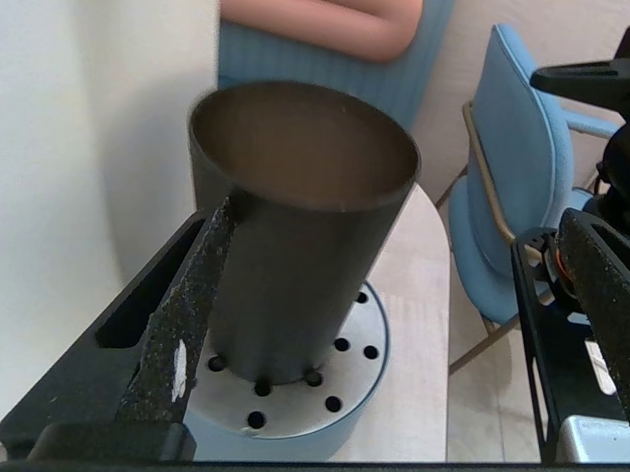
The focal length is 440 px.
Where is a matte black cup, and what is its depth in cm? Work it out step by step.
Location: (309, 158)
Edge pixels: (297, 83), (326, 356)
Span in pixels = sqrt((326 - 297)**2 + (356 - 83)**2) = 275 px
Actual span ~ 11.7 cm
Depth = focal length * actual span / span in pixels = 440 * 11.7 / 275 = 18.7 cm
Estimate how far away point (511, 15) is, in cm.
108.6
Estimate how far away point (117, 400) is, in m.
0.069
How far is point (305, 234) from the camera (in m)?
0.129
